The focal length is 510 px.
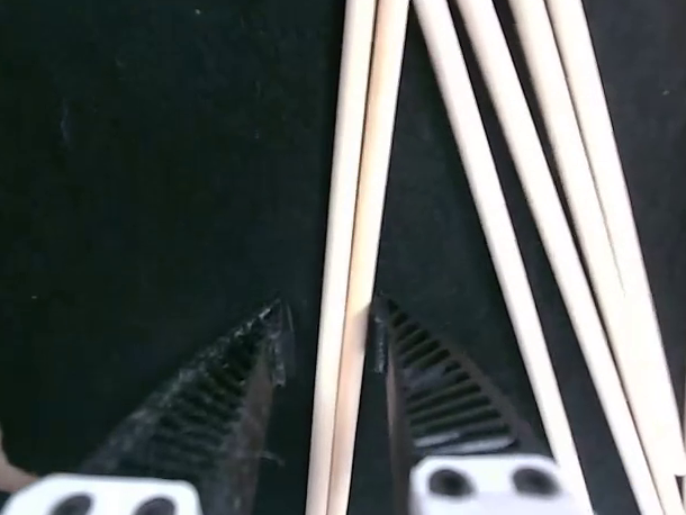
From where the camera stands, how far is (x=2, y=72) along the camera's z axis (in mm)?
102

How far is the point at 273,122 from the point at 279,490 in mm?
95

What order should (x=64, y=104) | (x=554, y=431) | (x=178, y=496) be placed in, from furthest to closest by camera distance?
(x=554, y=431)
(x=64, y=104)
(x=178, y=496)

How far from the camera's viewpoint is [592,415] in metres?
0.14

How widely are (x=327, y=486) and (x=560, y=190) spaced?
9.5cm

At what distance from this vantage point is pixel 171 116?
0.11 metres

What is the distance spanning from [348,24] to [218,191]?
0.04m

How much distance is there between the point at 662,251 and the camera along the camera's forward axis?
0.13 m

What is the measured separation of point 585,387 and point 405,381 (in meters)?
0.07

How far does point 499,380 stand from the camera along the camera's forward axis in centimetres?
13.4

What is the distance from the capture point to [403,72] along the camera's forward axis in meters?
0.11

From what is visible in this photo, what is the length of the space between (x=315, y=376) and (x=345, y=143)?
2.28 inches

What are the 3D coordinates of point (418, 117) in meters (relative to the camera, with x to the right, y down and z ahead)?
(0.017, -0.031, 0.113)

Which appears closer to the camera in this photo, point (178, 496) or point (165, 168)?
point (178, 496)

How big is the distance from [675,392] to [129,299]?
14.3cm

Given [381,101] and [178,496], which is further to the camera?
[381,101]

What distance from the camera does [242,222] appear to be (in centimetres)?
11.6

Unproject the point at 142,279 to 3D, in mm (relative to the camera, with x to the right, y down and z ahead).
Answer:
(-46, 5, 117)

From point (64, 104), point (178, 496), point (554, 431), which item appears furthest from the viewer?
point (554, 431)

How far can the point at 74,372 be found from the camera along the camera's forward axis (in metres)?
0.12

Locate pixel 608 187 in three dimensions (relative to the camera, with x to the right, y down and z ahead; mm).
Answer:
(62, -16, 121)

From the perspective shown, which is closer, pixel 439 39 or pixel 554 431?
pixel 439 39

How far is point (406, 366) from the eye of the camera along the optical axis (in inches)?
4.01
